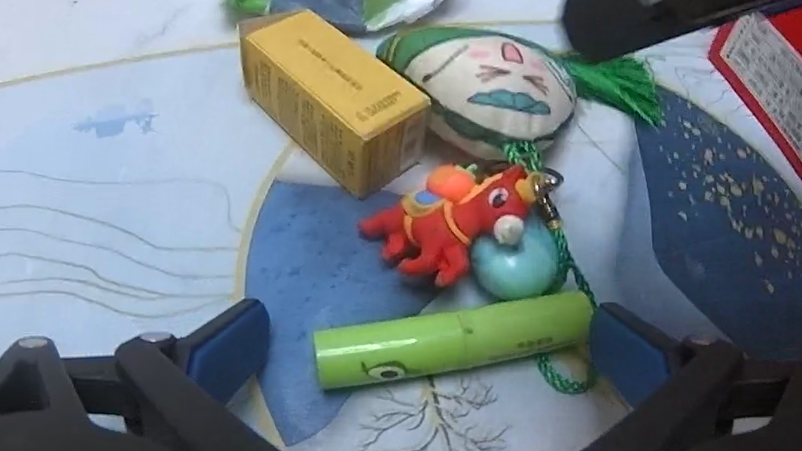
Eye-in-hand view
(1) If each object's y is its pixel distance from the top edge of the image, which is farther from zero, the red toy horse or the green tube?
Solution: The green tube
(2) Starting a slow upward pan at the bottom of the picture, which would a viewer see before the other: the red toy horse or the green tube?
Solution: The green tube
